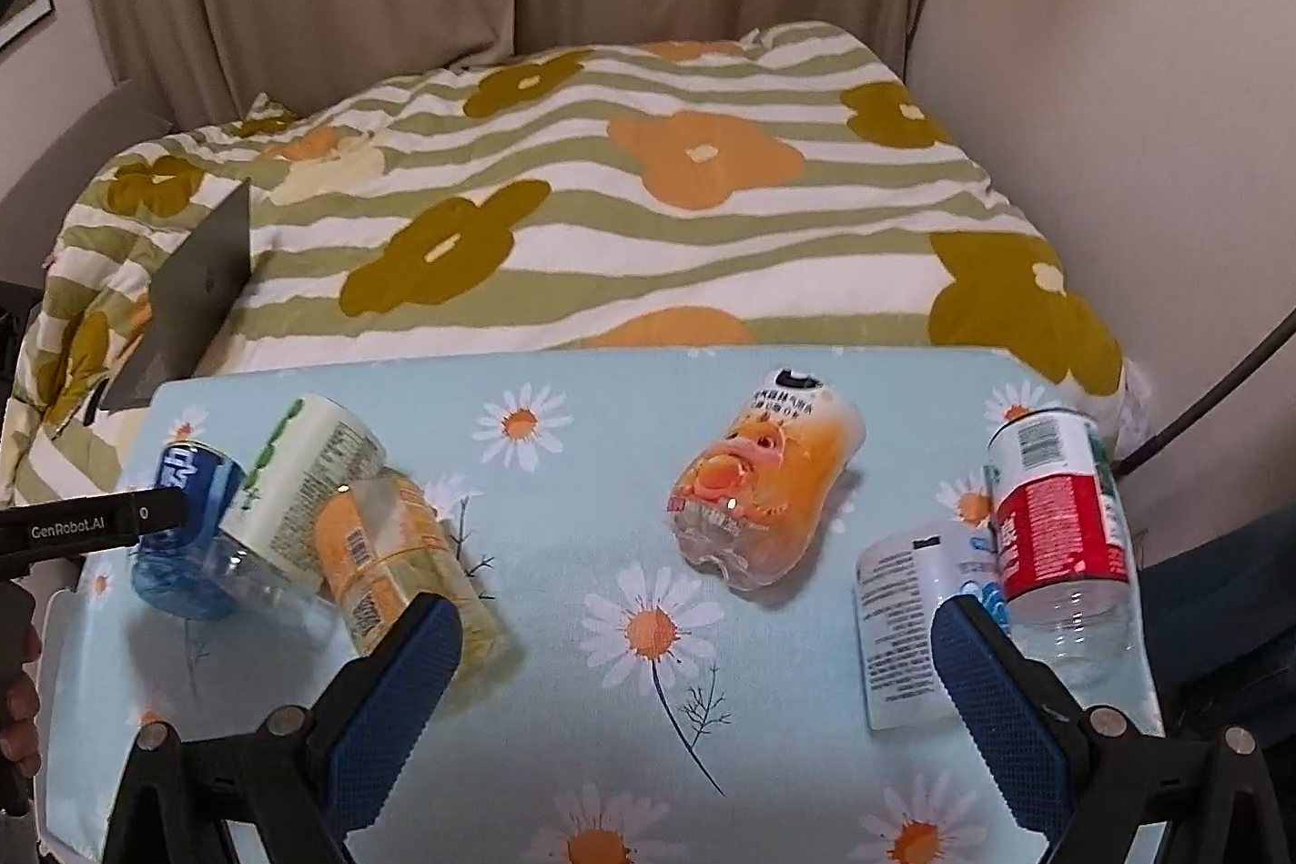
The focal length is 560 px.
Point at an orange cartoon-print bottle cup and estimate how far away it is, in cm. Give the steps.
Position in the image: (763, 487)
Opposite edges: (709, 444), (823, 512)
Apparent size = sqrt((823 - 709)**2 + (512 - 444)**2) = 133 px
Physical size ~ 5.5 cm
Distance = focal length * physical size / apparent size = 560 * 5.5 / 133 = 23.2 cm
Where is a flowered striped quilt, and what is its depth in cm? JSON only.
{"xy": [692, 205], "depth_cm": 70.2}
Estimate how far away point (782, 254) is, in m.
0.547
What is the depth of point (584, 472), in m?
0.278
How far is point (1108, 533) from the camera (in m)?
0.194
